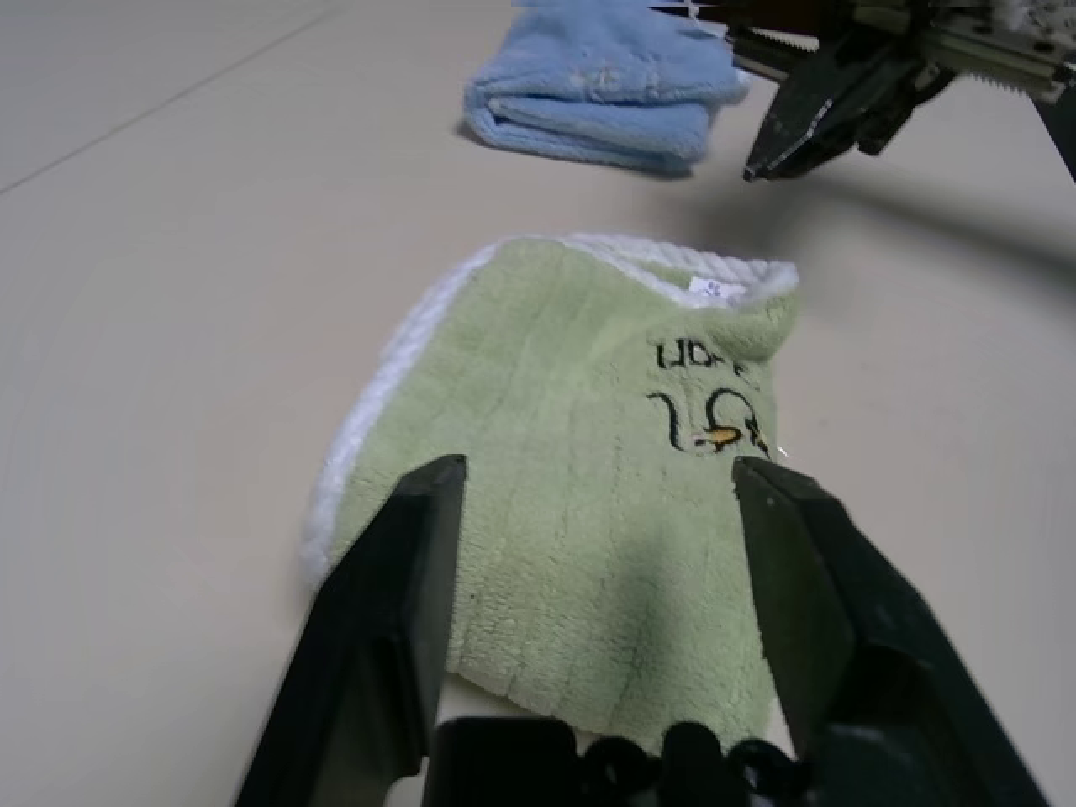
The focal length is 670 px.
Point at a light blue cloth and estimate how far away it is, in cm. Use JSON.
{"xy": [614, 83], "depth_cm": 37.6}
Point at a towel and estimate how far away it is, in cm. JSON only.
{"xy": [592, 365], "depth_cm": 22.4}
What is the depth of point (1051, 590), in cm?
22.3
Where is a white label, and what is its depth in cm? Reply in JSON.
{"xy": [708, 286], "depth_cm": 24.8}
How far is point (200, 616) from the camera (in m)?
0.20
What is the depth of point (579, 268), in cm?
24.2
